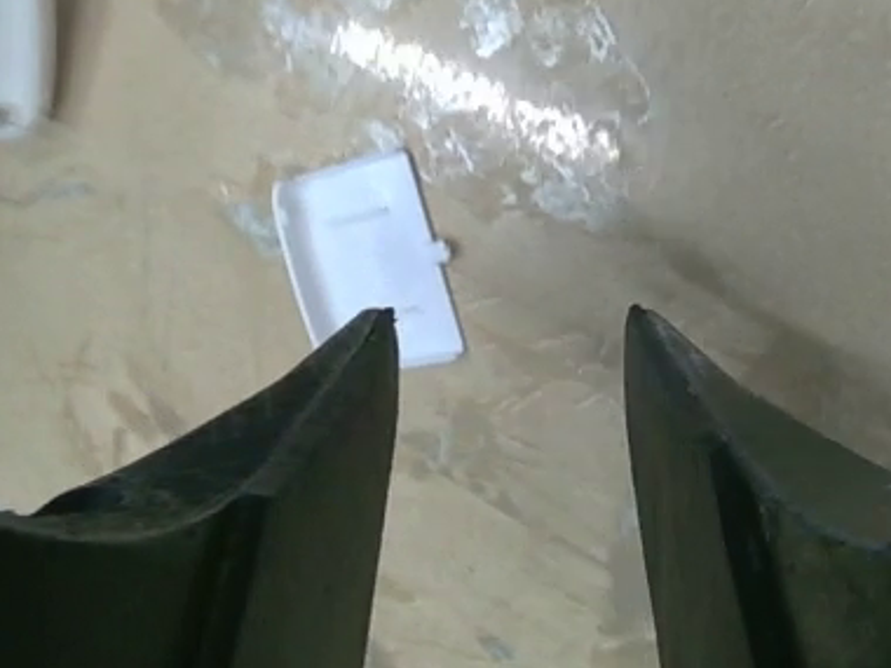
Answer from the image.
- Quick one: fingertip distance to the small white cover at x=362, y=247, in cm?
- roughly 7.1 cm
